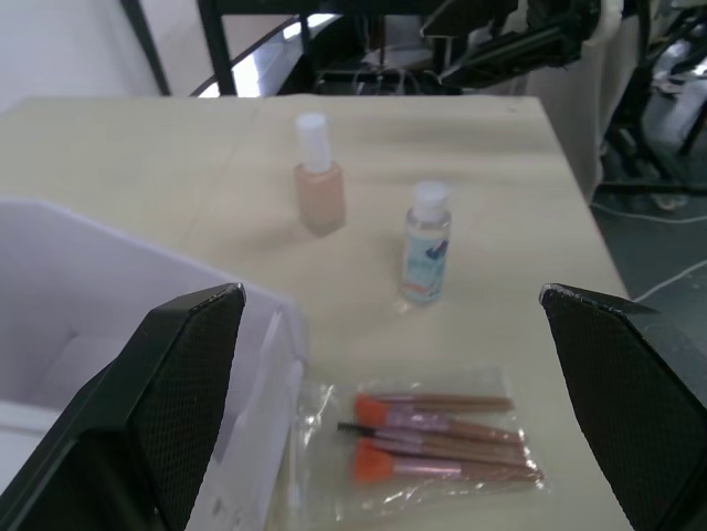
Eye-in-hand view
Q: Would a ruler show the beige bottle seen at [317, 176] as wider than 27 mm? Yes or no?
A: yes
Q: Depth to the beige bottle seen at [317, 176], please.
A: 37.8 cm
